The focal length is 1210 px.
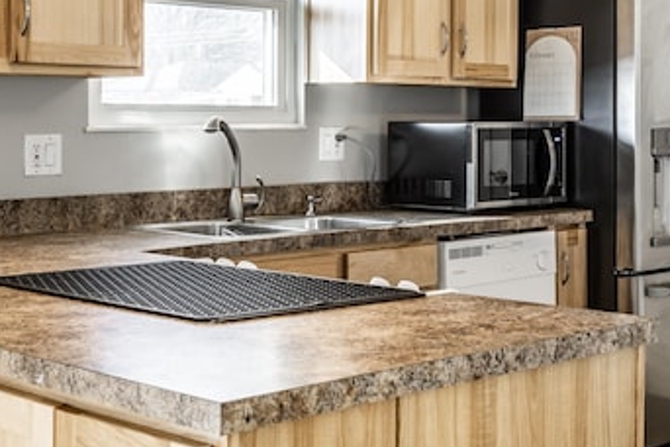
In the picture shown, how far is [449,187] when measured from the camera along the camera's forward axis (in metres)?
4.32

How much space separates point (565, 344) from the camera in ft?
6.12

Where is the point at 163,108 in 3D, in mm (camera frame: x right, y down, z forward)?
(-555, -372, 3949)

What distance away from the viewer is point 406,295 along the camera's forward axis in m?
2.25

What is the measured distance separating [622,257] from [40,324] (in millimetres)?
2878

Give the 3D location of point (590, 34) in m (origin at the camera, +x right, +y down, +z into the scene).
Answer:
(0.95, -0.70, 4.45)

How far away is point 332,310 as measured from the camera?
2.07 m

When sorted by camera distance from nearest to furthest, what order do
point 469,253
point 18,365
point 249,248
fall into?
1. point 18,365
2. point 249,248
3. point 469,253

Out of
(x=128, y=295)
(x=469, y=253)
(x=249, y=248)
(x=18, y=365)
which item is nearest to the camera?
(x=18, y=365)

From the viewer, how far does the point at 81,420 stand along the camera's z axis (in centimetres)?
168

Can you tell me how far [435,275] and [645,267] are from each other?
960 mm

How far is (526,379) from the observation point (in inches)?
72.0

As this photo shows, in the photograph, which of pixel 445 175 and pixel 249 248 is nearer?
pixel 249 248

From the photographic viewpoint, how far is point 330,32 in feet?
13.8

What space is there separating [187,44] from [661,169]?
1.81 metres

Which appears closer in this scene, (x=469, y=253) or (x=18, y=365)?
(x=18, y=365)

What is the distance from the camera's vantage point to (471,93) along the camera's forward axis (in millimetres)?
4963

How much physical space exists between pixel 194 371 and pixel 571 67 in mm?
3238

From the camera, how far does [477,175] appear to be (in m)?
4.25

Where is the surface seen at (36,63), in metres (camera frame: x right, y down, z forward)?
(-0.80, -0.43, 3.25)

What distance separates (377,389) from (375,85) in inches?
120

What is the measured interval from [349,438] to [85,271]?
1169mm
